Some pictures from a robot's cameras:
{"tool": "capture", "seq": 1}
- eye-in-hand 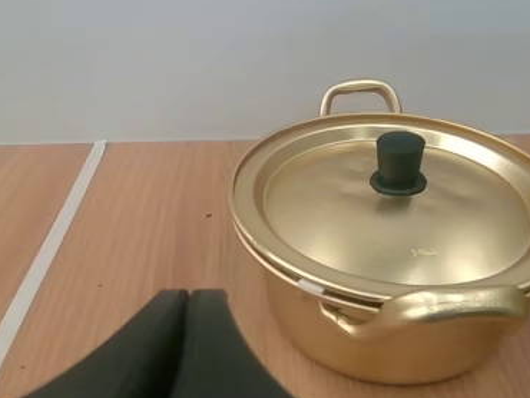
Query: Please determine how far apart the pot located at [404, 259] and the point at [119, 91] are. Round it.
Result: roughly 32cm
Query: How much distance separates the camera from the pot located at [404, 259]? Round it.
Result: roughly 24cm
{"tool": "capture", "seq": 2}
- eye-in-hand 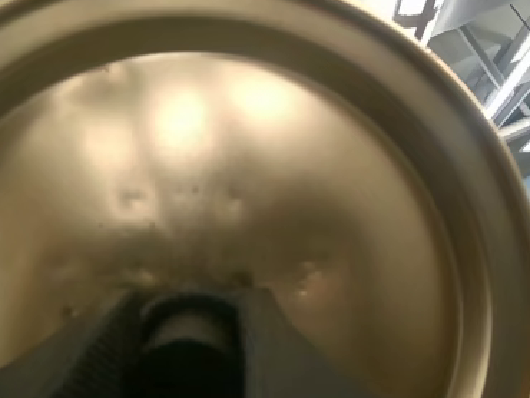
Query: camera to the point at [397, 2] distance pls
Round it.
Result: roughly 210cm
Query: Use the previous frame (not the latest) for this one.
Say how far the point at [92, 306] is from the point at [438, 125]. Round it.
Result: roughly 24cm
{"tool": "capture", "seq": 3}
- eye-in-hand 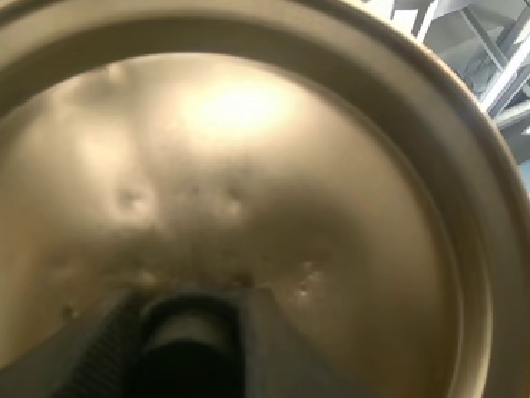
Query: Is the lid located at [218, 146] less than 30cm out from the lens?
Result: yep
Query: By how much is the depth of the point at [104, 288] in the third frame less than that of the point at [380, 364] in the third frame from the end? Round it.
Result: 11cm
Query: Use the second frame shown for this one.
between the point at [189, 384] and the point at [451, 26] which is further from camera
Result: the point at [451, 26]
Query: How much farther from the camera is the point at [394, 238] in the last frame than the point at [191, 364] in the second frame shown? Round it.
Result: 3cm
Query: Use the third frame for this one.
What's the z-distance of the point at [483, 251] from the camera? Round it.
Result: roughly 14cm
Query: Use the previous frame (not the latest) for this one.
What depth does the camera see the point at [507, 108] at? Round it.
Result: roughly 389cm
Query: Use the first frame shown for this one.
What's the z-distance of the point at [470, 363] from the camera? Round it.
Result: roughly 26cm
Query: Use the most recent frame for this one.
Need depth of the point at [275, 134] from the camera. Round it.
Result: roughly 14cm
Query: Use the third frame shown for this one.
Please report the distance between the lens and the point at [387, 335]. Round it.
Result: roughly 14cm
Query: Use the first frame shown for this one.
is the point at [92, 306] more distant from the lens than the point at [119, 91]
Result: nope
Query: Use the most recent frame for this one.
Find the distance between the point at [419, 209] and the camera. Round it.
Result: roughly 14cm
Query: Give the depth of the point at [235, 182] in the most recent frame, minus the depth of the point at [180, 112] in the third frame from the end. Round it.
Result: -34cm
